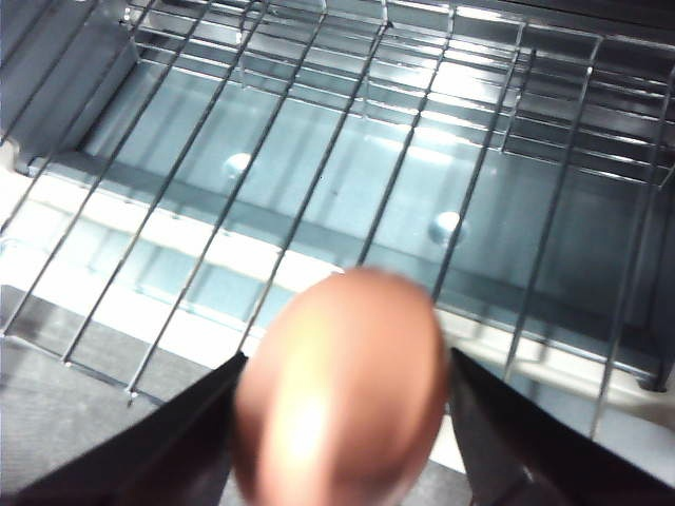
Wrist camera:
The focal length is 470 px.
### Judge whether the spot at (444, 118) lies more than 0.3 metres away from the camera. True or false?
False.

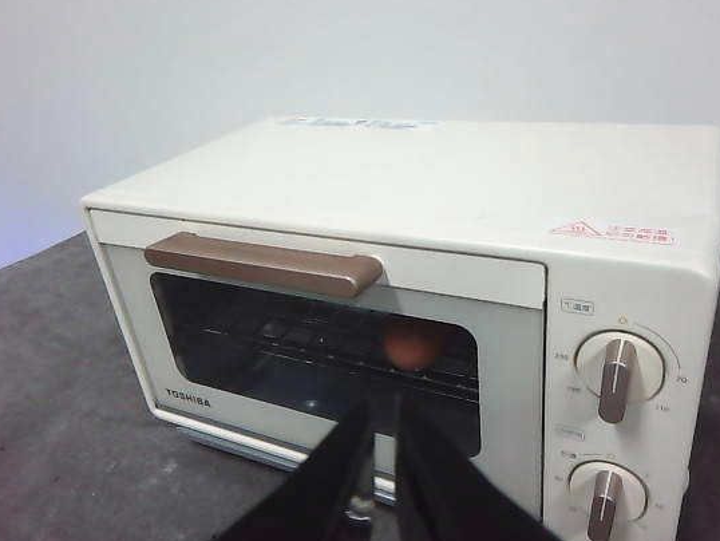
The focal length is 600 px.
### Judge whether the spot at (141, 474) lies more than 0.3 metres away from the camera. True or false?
True.

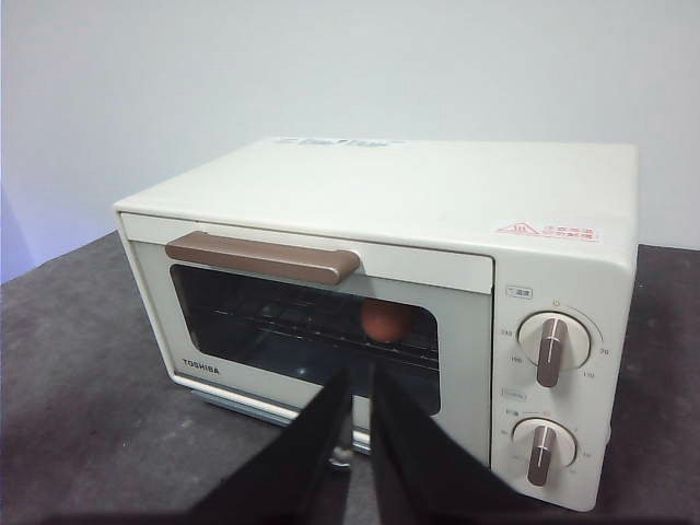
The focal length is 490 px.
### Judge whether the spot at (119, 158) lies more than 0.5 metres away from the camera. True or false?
True.

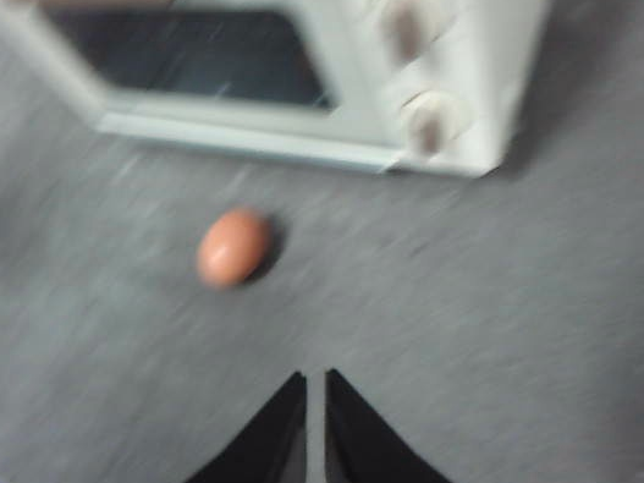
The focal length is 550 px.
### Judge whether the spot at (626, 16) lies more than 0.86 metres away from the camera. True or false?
False.

